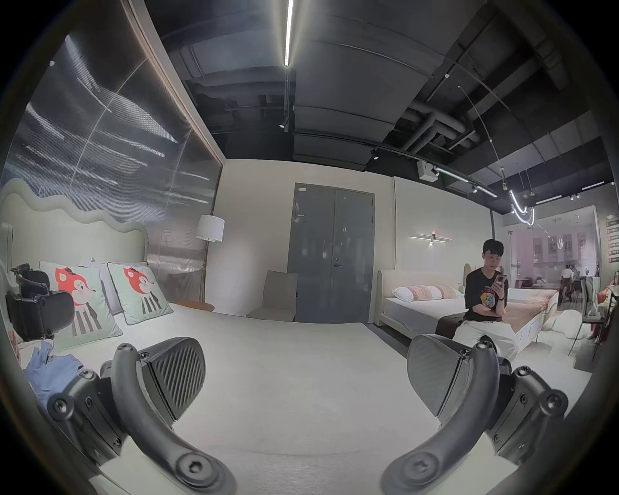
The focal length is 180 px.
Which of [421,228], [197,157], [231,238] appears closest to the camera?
[197,157]

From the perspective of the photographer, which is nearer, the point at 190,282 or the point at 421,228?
the point at 190,282

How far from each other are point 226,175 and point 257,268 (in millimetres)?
1772

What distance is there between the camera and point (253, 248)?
2855 millimetres

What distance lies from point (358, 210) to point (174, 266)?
2.923 meters

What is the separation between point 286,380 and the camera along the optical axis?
55.9 cm

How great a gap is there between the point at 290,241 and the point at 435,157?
3810 mm

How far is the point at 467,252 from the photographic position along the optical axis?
3.248 meters

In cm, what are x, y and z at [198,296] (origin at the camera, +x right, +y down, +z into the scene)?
(-169.1, 73.4, 239.2)

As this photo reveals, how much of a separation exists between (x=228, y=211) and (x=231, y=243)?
0.555 metres

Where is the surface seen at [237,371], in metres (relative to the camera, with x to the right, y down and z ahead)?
(-0.276, 0.469, 0.562)

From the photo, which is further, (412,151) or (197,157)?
(412,151)

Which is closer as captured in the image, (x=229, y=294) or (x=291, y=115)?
(x=291, y=115)

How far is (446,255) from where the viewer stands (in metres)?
3.169

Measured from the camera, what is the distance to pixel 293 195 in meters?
3.007

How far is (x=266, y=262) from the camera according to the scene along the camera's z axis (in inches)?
112.64

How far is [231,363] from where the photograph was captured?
0.613 meters

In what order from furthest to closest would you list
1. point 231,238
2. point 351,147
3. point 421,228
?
1. point 421,228
2. point 231,238
3. point 351,147

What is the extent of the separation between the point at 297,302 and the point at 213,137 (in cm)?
365.6

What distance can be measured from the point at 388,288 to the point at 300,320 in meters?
1.524

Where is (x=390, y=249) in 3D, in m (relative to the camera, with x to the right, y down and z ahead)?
(1.461, 0.012, 3.090)

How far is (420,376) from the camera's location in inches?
2.86

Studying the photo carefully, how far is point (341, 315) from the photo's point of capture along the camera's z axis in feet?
9.574
